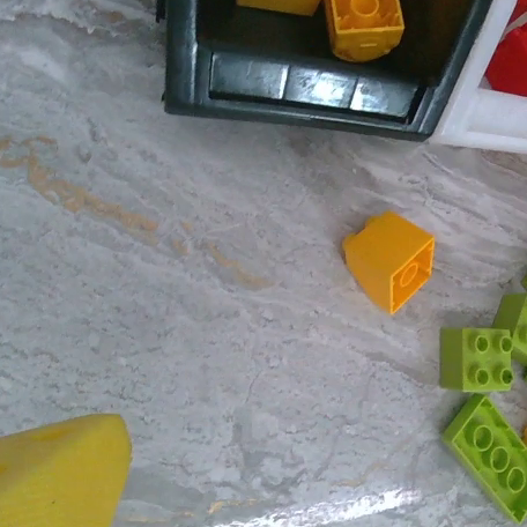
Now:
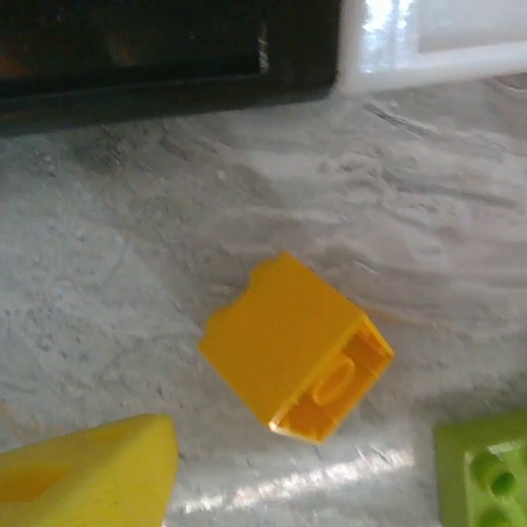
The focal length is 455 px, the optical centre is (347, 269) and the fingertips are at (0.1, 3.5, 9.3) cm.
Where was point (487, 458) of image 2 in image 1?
[475, 333]
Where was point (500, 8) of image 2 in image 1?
[500, 120]
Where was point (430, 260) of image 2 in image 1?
[445, 238]
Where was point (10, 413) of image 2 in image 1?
[238, 266]
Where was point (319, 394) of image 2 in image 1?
[402, 280]
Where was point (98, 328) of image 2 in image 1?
[287, 232]
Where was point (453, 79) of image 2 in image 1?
[474, 146]
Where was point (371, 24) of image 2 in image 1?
[453, 113]
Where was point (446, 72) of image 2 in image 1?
[473, 142]
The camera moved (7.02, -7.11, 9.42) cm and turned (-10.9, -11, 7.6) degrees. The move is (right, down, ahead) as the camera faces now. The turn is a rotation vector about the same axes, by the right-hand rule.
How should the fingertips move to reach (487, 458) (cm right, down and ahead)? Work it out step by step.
Match in image 1: (475, 333)
Lens distortion: small
With the camera's turn undone = (475, 333) rotated by (10.9, 11, -7.6) degrees = (577, 223)
Disparity in y = 223 - 458 = -235 px
Pixels from centre = 223 - 269 = -46 px
Depth = (focal length * move down - pixels from centre * move ahead) / disparity = (455 * (-7.11) - (-46) * 9.42) / (-235) = (-3235.05 - (-433.32)) / (-235) = -2801.73 / (-235) = 11.9 cm
Right of the camera = (x - centre x) * depth / focal length = (487 - 347) * 11.9 / 455 = 3.7 cm
Down from the camera = (y - centre y) * depth / focal length = (458 - 269) * 11.9 / 455 = 4.9 cm
From the fingertips = (right, down, depth) - fingertips = (3.7, 4.9, 11.9) - (0.1, 3.5, 9.3) = (3.6, 1.4, 2.6) cm
Would the fingertips close on that exact spot? no
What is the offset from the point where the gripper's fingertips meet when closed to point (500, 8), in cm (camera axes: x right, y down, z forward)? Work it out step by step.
Match in image 1: (500, 120)
Lens distortion: small
With the camera's turn undone = (500, 120) rotated by (10.9, 11, -7.6) degrees = (594, -33)
Disparity in x = 594 - 500 = 94 px
Pixels from centre = 594 - 347 = 247 px
Depth = (focal length * move right - pixels from centre * move ahead) / disparity = (455 * 7.02 - 247 * 9.42) / 94 = (3194.1 - 2326.74) / 94 = 867.36 / 94 = 9.2 cm
Right of the camera = (x - centre x) * depth / focal length = (500 - 347) * 9.2 / 455 = 3.1 cm
Down from the camera = (y - centre y) * depth / focal length = (8 - 269) * 9.2 / 455 = -5.3 cm
From the fingertips = (right, down, depth) - fingertips = (3.1, -5.3, 9.2) - (0.1, 3.5, 9.3) = (3.0, -8.8, -0.1) cm
Would the fingertips close on that exact spot? no
